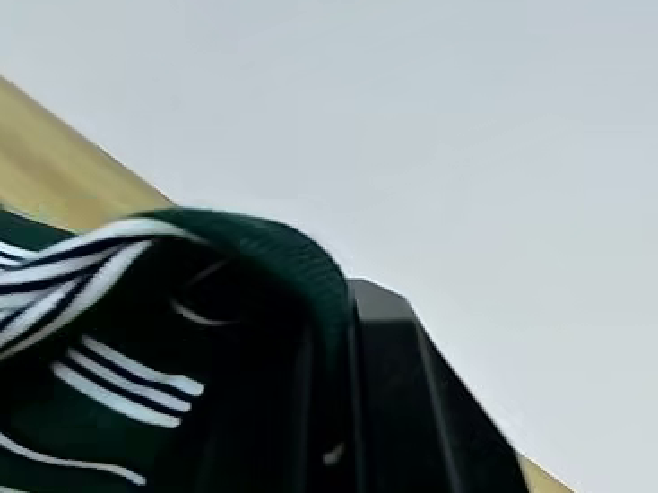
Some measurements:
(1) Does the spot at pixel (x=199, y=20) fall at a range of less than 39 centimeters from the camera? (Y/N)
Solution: N
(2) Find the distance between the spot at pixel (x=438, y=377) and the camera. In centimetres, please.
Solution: 6.7
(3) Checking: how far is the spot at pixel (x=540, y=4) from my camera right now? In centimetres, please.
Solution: 37.0
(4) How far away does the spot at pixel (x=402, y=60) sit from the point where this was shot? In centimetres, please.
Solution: 42.8
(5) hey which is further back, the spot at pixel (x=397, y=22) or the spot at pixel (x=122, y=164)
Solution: spot at pixel (x=122, y=164)
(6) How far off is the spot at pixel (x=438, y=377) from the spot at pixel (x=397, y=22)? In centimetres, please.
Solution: 40.7
